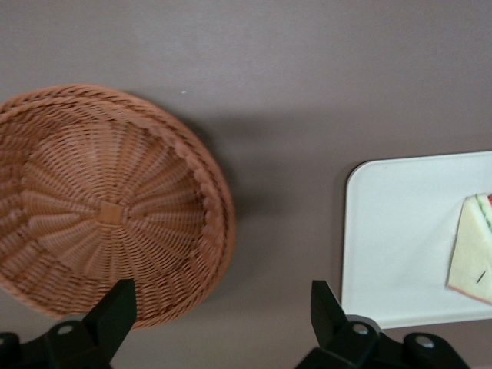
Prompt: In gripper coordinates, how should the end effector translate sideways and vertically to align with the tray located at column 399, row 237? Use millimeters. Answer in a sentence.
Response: It's 221 millimeters right and 55 millimeters down in the gripper's frame.

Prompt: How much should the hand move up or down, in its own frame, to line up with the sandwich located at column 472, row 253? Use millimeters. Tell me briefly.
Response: The gripper should go 69 millimeters down.

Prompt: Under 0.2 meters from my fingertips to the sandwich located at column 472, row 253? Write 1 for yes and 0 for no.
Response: 0

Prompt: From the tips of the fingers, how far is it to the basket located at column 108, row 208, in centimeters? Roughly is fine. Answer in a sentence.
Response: Measured from the fingertips, the basket located at column 108, row 208 is 25 centimeters away.

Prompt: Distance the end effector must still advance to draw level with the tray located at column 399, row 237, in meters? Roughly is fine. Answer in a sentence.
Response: Counting only the direction the gripper points, the tray located at column 399, row 237 is ahead of the jaw tips by 0.24 meters.

